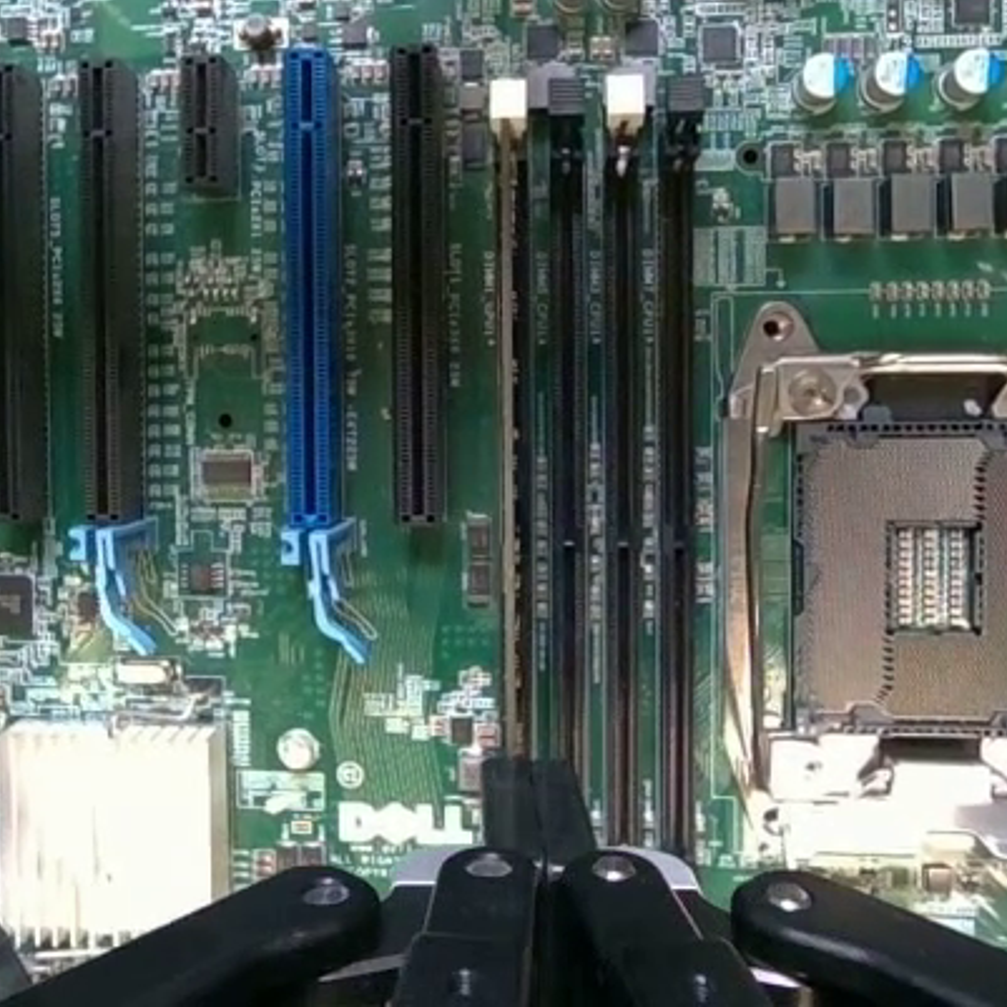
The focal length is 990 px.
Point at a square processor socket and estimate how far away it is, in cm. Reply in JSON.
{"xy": [935, 531], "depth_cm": 18.4}
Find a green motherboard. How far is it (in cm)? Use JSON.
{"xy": [684, 290], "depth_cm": 18.6}
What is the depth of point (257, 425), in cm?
19.8
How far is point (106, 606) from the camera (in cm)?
18.4
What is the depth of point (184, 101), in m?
0.19
